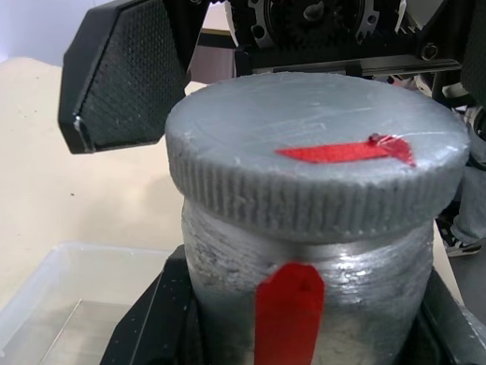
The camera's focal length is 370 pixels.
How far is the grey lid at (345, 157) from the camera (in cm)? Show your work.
Physical span ≈ 4.6 cm
Opposite edges: (169, 157), (466, 157)
Span in the image = 466 - 169 = 297 px
Depth = focal length · physical span / span in the image = 370 · 4.6 / 297 = 5.7 cm
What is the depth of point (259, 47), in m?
0.121
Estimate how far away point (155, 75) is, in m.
0.081
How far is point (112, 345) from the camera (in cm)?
6.1
